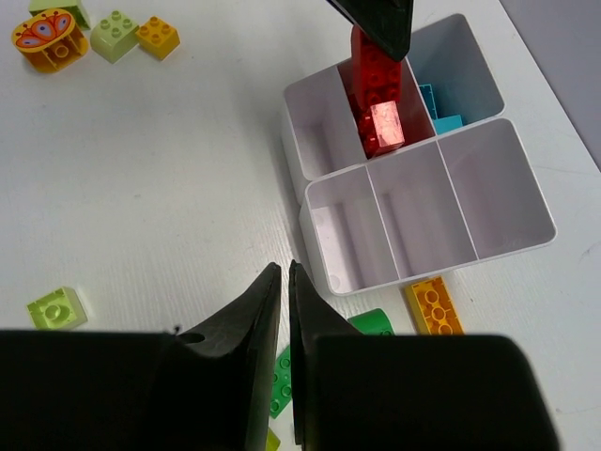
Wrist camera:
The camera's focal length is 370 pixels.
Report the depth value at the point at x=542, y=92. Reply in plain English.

Seen from the camera, the point at x=542, y=92 lies at a depth of 442 mm.

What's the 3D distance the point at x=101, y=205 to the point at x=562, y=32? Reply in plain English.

The point at x=562, y=32 lies at a distance from the point at x=101, y=205 of about 535 mm.

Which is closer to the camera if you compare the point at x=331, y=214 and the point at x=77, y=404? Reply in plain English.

The point at x=331, y=214 and the point at x=77, y=404 differ in depth, and the closer of them is the point at x=77, y=404.

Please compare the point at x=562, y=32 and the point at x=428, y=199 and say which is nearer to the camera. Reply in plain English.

Of the point at x=562, y=32 and the point at x=428, y=199, the shallower in depth is the point at x=428, y=199.

